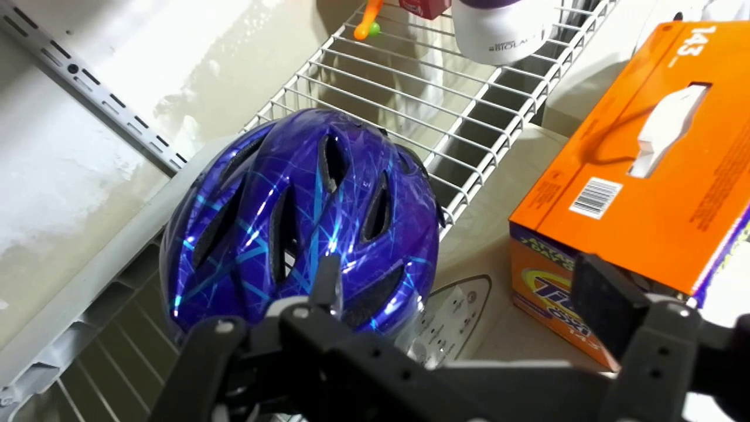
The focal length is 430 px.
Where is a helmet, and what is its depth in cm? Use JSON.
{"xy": [310, 198], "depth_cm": 27.1}
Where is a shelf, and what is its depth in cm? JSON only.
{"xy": [515, 122], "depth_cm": 42.3}
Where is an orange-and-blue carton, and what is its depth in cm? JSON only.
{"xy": [639, 159], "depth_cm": 37.7}
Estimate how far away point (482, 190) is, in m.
0.660
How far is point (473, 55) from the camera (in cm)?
46.4
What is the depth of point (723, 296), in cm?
56.3
